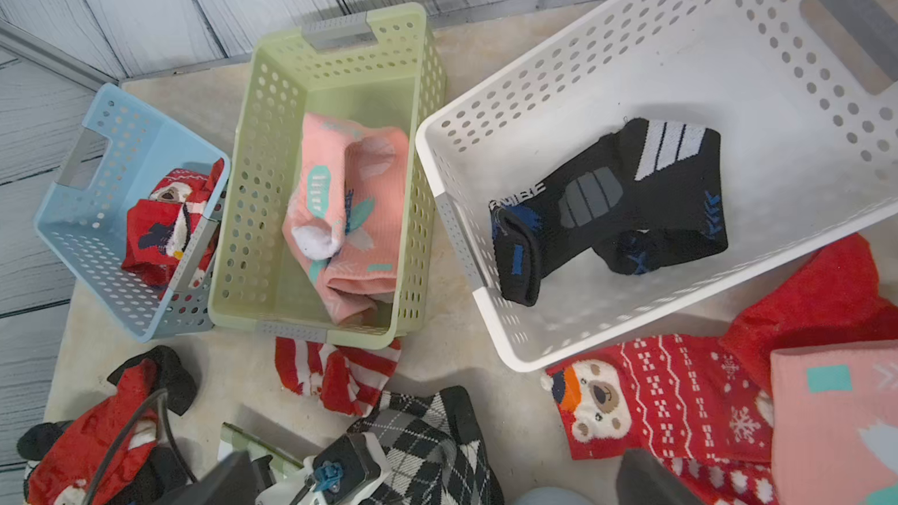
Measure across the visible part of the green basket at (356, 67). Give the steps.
Real size ≈ 29.4 cm
Edges: (313, 339), (347, 16)
Size in pixels = √((347 − 313)² + (339 − 16)²) = 325 px
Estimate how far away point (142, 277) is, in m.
0.51
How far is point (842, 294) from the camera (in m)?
0.25
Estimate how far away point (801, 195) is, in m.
0.30
